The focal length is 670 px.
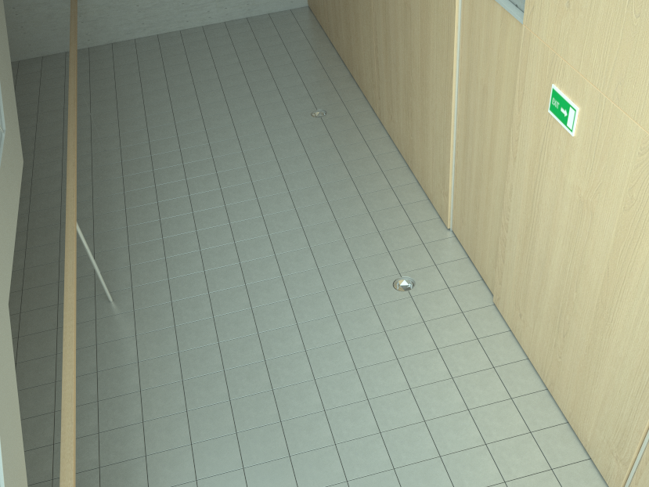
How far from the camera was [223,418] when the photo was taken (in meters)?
4.69

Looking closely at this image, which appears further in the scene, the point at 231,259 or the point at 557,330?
the point at 231,259

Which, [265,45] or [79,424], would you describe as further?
[265,45]

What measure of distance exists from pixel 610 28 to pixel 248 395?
3145mm

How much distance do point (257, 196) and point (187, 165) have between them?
3.50 ft

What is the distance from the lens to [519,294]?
15.8 ft

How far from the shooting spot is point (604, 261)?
3.61m

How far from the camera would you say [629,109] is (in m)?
3.26

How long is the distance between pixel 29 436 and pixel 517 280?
371 centimetres

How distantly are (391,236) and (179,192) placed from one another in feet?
7.69

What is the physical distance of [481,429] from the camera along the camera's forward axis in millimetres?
4350

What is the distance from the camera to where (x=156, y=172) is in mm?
7614

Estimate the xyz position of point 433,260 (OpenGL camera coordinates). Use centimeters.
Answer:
(94, -15, -591)

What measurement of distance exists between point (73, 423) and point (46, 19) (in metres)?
8.03

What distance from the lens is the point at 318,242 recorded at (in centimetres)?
630

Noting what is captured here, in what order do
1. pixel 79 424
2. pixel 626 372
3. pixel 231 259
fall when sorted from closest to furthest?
pixel 626 372
pixel 79 424
pixel 231 259

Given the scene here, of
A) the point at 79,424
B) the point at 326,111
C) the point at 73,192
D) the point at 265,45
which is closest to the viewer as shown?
the point at 79,424

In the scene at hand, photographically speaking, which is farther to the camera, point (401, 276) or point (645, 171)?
point (401, 276)

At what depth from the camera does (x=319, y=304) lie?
559 centimetres

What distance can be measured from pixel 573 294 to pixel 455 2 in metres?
2.31

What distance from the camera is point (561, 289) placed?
13.6ft

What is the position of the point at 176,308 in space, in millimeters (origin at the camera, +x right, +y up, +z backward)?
(-1252, -551, -5750)

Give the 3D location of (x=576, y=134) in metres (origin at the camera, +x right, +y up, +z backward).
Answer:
(1.33, 0.56, -3.75)
